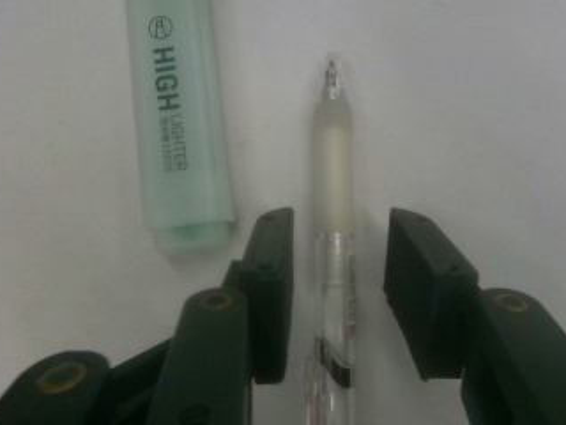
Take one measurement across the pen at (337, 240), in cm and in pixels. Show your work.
Physical size ≈ 1.1 cm
Edge pixels: (316, 240), (354, 241)
Apparent size = √((354 − 316)² + (241 − 240)²) = 38 px
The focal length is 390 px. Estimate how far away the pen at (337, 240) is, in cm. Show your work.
Depth = focal length × physical size ÷ apparent size = 390 × 1.1 ÷ 38 = 11.3 cm
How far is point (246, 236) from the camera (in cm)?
11.7
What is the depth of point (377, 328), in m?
0.12
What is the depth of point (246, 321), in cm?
6.5
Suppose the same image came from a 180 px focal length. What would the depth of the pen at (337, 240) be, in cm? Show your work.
Depth = focal length × physical size ÷ apparent size = 180 × 1.1 ÷ 38 = 5.2 cm
